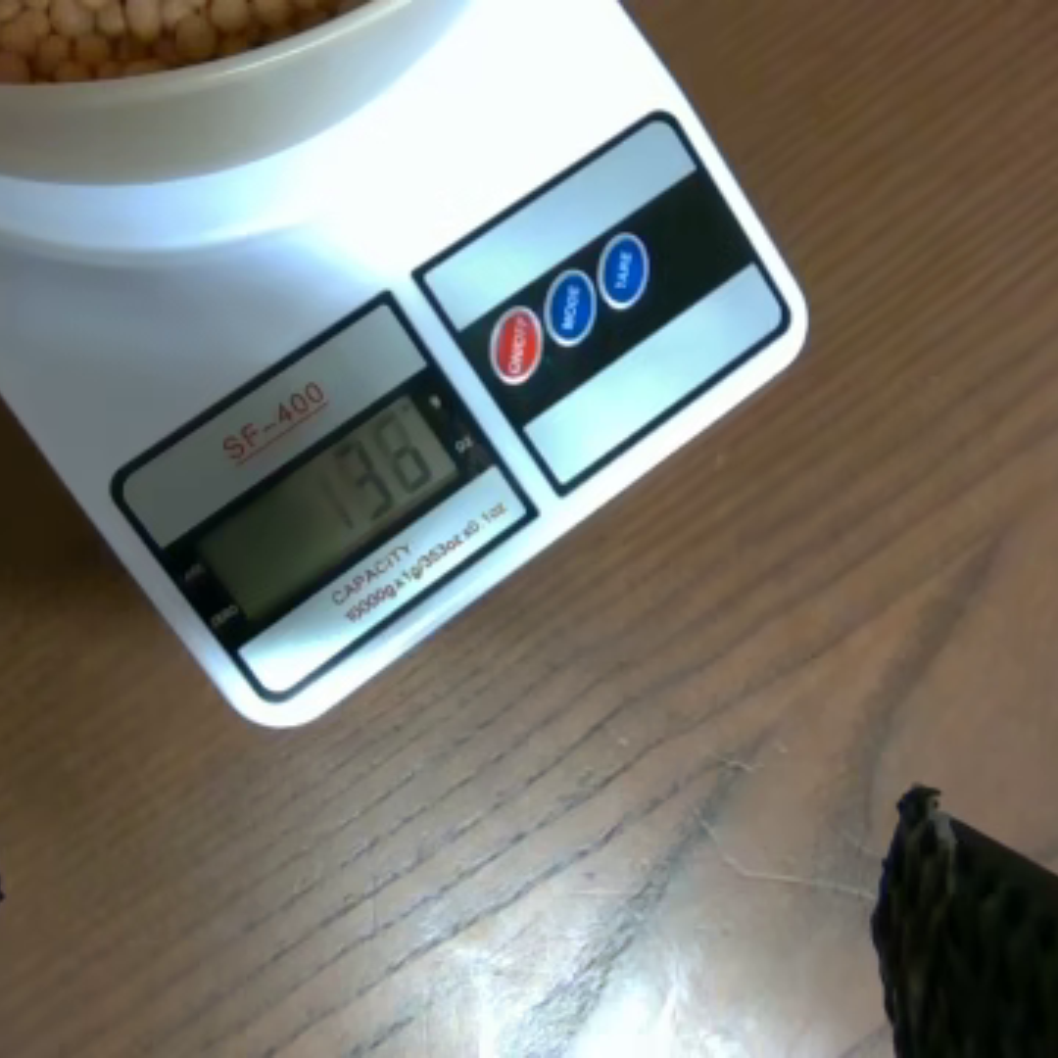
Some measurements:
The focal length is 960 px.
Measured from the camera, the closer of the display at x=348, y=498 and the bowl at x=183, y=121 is the bowl.
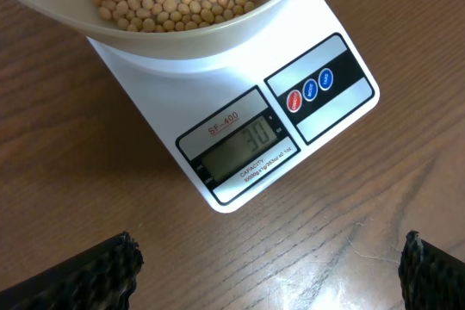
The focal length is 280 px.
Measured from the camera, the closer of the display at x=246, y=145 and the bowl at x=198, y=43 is the bowl.
